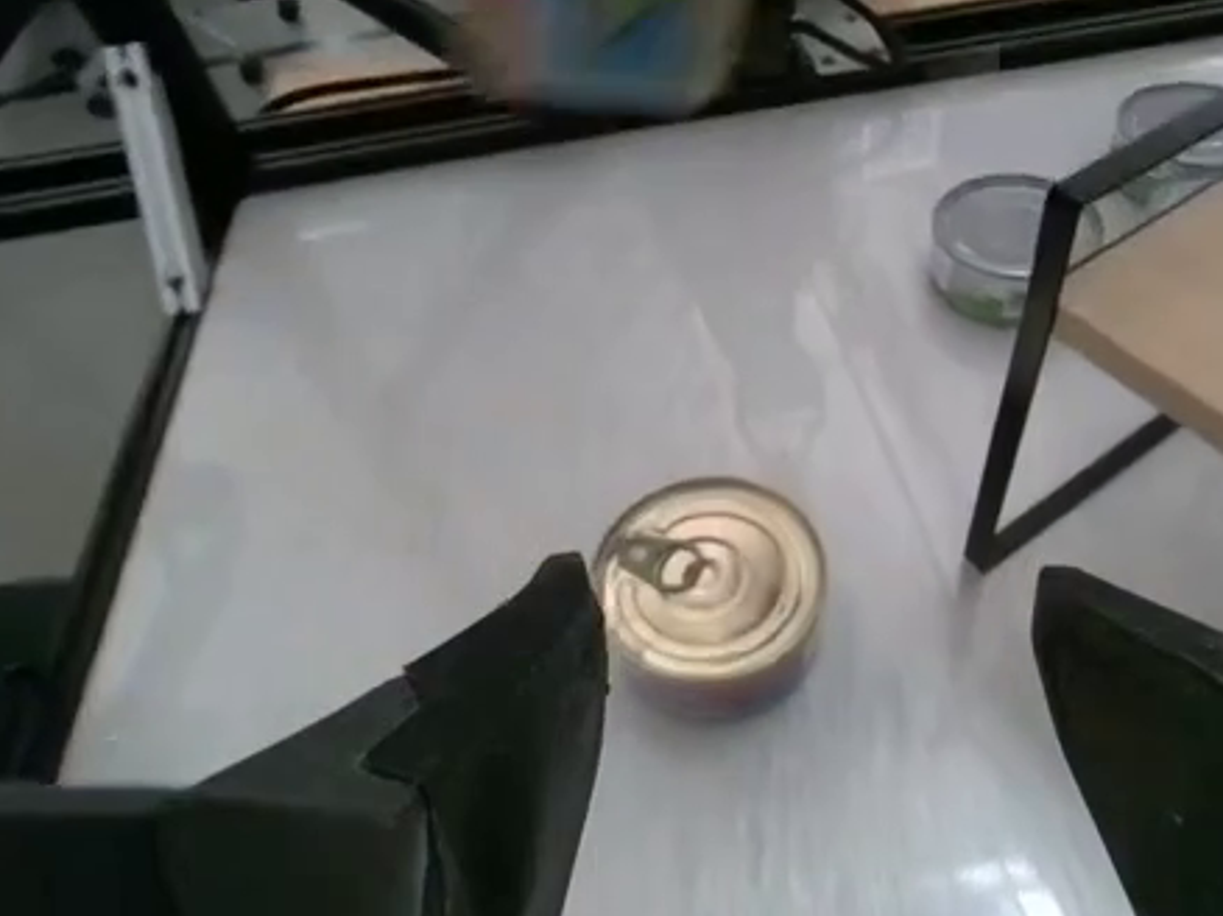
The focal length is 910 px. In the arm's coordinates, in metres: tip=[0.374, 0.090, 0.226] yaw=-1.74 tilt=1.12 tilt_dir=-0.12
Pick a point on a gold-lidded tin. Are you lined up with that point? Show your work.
Gold-lidded tin: pixel (710, 585)
Where the gripper would land if it went straight down: below the image
Error right in the image ~ -0.039 m
Error up in the image ~ 0.128 m
Image right, in the arm's axes = (cos(yaw), sin(yaw)) = (cos(-1.74), sin(-1.74)) = (-0.168, -0.986)
Image up, in the arm's axes = (-sin(yaw), cos(yaw)) = (0.986, -0.168)
Move = error right * image right + error up * image up = -0.039 * (-0.168, -0.986) + 0.128 * (0.986, -0.168) = (0.133, 0.017) m
Goal = tip + move = (0.374, 0.090) + (0.133, 0.017) = (0.507, 0.107) m
Length of the move = sqrt(0.133**2 + 0.017**2) = 0.134 m
Lined up (within 0.02 m)? 0.134 >= 0.02, so no
